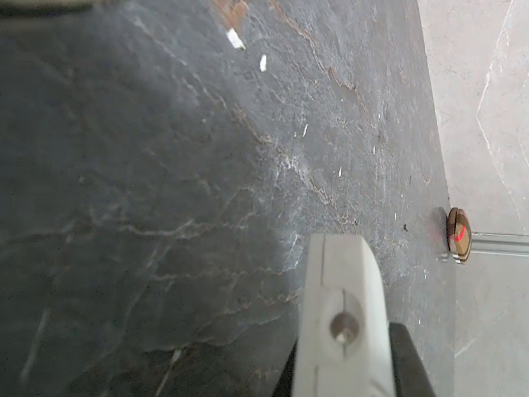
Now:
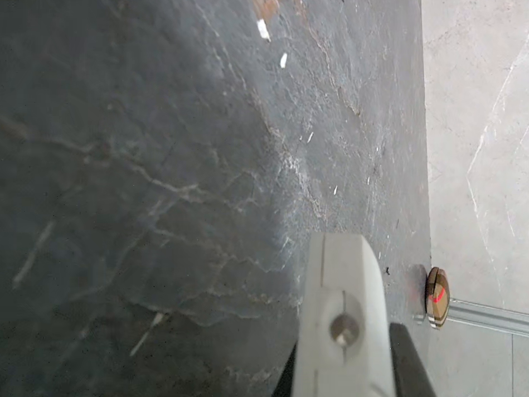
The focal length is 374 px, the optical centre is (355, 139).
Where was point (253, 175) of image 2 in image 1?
[250, 189]
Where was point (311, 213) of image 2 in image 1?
[318, 203]
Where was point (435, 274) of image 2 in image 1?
[454, 214]
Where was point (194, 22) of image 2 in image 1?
[156, 59]
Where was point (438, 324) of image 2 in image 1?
[462, 259]
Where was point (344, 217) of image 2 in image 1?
[353, 194]
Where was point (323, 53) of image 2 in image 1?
[306, 39]
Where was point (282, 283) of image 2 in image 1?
[298, 278]
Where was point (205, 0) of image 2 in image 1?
[164, 32]
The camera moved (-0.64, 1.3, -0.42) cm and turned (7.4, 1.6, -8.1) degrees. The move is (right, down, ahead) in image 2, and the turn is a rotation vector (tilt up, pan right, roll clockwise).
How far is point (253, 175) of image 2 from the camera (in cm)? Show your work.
In image 1: (250, 189)
Lens distortion: small
Without the rotation = (250, 189) rotated by (-7.4, -1.6, 8.1) degrees = (226, 223)
Shift in y = 223 - 175 = 48 px
Pixels from centre = 223 - 139 = 84 px
Depth = (focal length · move down - pixels from centre · move ahead) / shift = (374 · 1.3 - 84 · (-0.42)) / 48 = (486.2 - (-35.28)) / 48 = 521.48 / 48 = 10.9 cm
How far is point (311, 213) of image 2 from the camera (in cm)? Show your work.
In image 1: (318, 203)
Lens distortion: small
Without the rotation = (318, 203) rotated by (-7.4, -1.6, 8.1) degrees = (294, 247)
Shift in y = 247 - 213 = 34 px
Pixels from centre = 247 - 139 = 108 px
Depth = (focal length · move down - pixels from centre · move ahead) / shift = (374 · 1.3 - 108 · (-0.42)) / 34 = (486.2 - (-45.36)) / 34 = 531.56 / 34 = 15.6 cm
